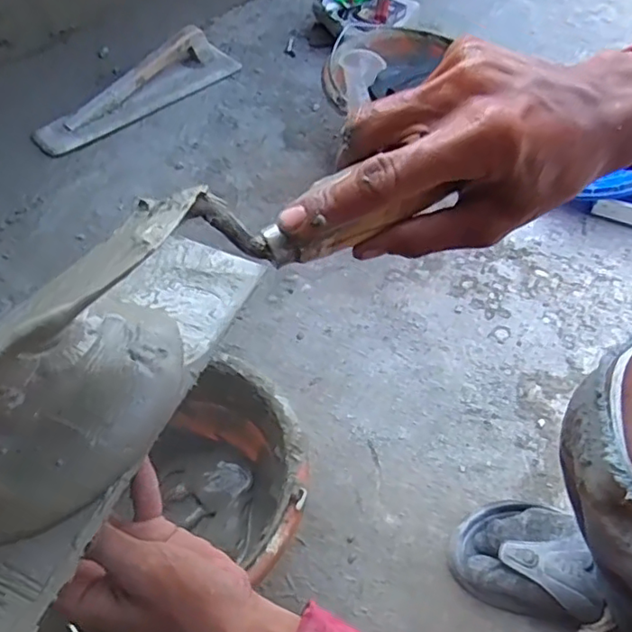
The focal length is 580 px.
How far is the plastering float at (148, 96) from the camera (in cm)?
103.8
